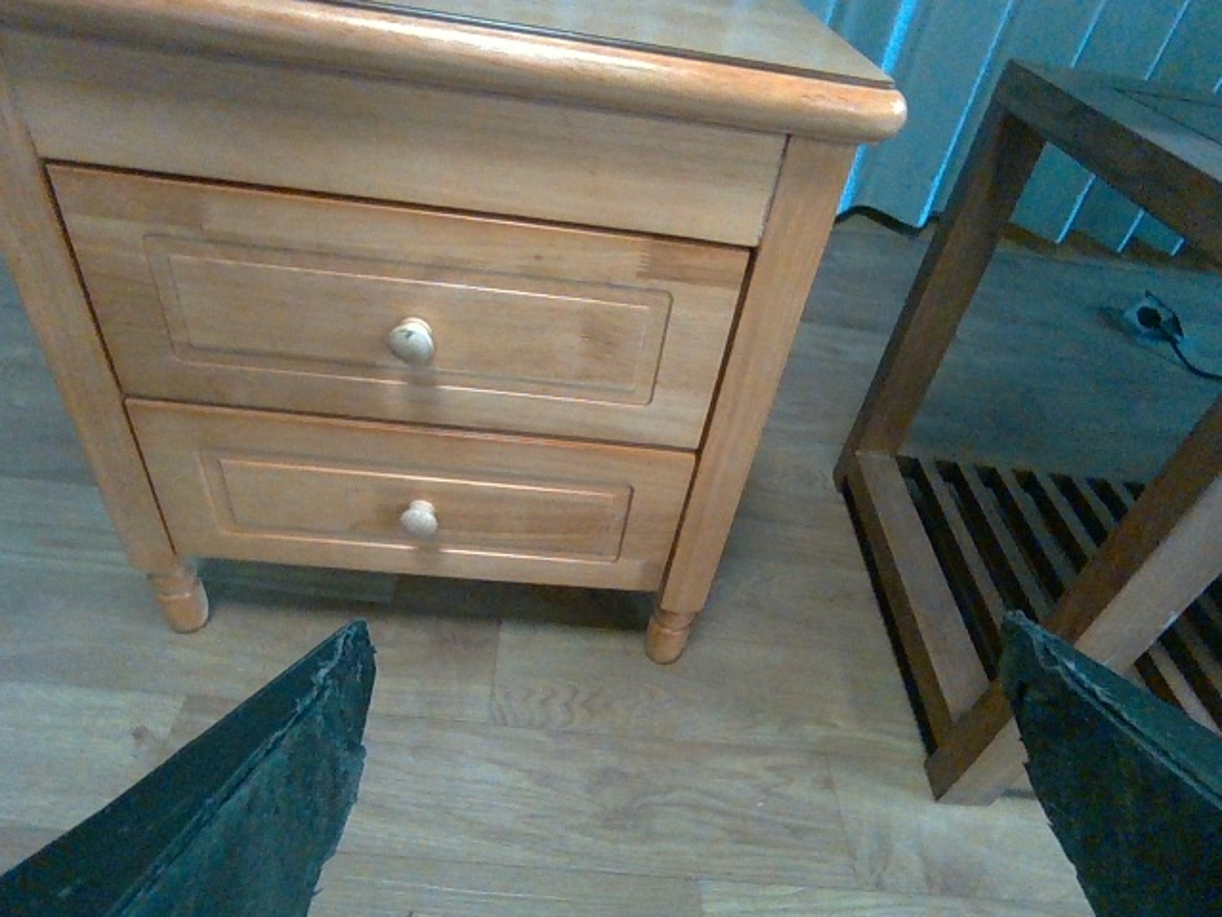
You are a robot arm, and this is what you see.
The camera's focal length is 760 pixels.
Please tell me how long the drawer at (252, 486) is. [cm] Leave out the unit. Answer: 37.0
